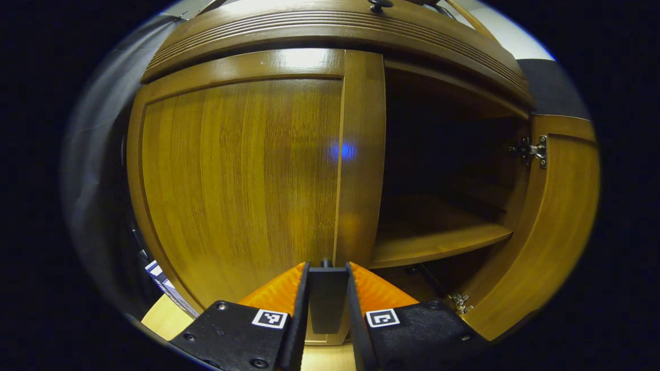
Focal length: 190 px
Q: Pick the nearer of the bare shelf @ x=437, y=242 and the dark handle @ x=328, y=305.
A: The dark handle, it seems.
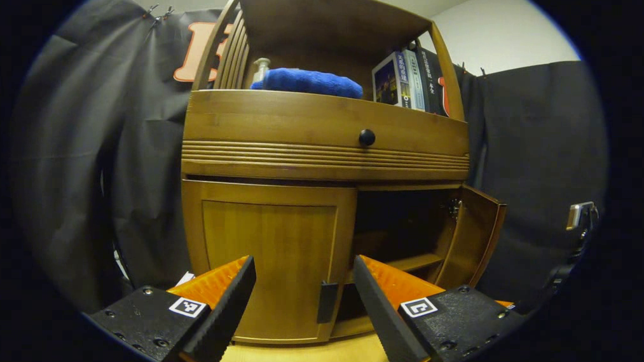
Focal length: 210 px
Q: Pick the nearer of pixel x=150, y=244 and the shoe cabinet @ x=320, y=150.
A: The shoe cabinet @ x=320, y=150, it seems.
